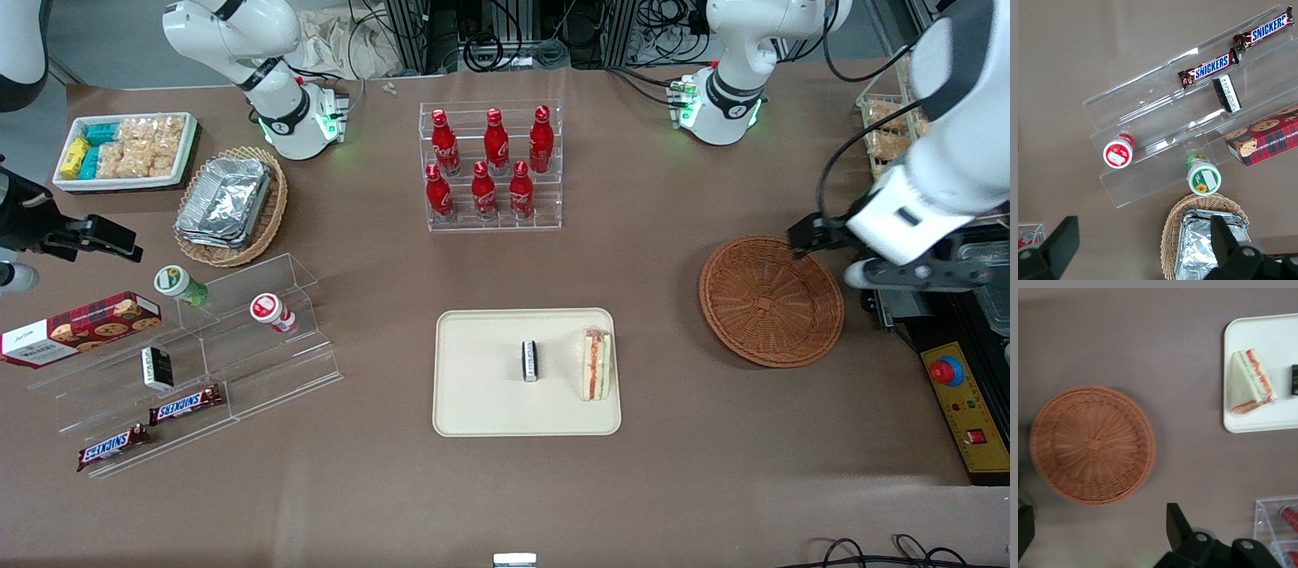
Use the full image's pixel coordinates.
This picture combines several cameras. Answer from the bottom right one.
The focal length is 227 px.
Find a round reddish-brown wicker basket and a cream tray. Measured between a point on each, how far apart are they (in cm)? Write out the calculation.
Round reddish-brown wicker basket: pixel (1093, 444), depth ≈ 56.9 cm
Cream tray: pixel (1270, 334), depth ≈ 52.0 cm
Difference in the image plane ≈ 48.8 cm
Depth difference = 56.9 − 52.0 = 4.9 cm
Total distance = √(difference in the image plane² + depth difference²) = √(48.8² + 4.9²) = 49.0 cm
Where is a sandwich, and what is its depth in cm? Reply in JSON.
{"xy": [1251, 382], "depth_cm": 47.4}
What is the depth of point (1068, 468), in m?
0.584
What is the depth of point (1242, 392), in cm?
50.5
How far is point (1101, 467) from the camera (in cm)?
58.5
